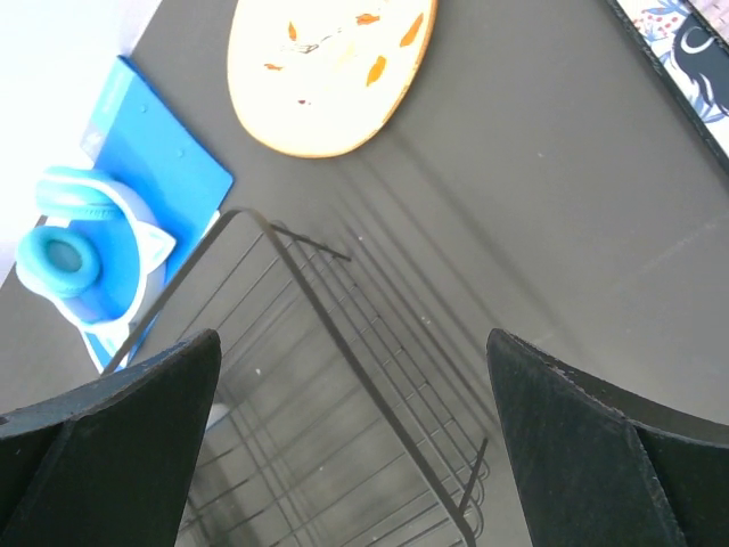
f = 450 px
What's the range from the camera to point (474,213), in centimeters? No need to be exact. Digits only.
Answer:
32
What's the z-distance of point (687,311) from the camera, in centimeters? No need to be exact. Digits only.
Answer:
26
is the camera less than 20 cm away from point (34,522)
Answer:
yes
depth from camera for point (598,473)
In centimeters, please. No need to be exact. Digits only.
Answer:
8
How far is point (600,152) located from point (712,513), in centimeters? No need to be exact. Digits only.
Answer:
27
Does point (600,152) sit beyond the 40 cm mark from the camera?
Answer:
no
